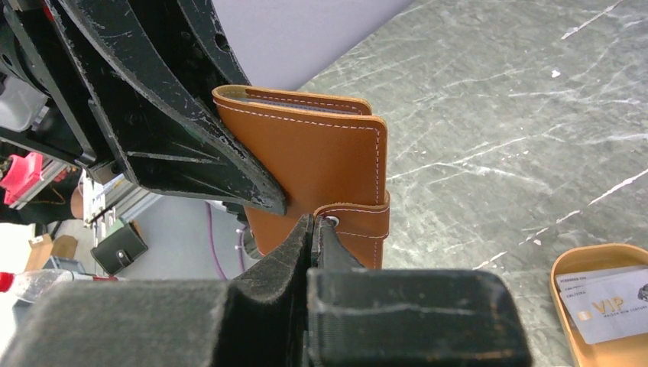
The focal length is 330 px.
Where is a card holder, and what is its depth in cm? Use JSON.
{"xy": [122, 246], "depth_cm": 74.2}
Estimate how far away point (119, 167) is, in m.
0.17
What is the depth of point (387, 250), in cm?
50.4
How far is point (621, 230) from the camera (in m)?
0.39
